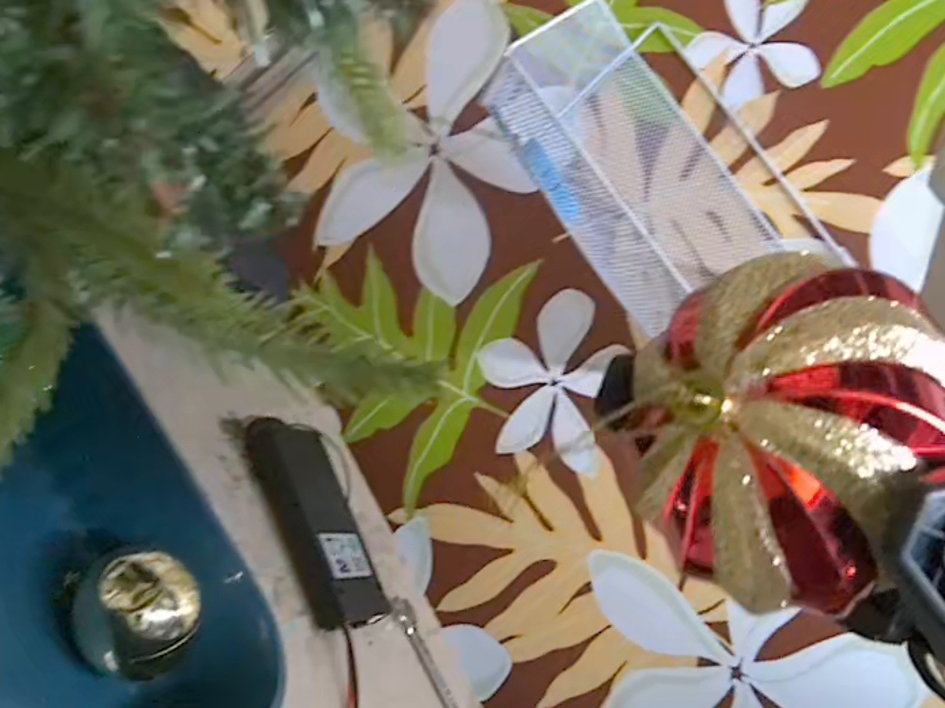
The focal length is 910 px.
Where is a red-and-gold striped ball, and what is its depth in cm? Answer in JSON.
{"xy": [801, 417], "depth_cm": 17.4}
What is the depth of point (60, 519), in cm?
44.2
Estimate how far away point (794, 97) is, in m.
0.739
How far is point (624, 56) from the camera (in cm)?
77.2
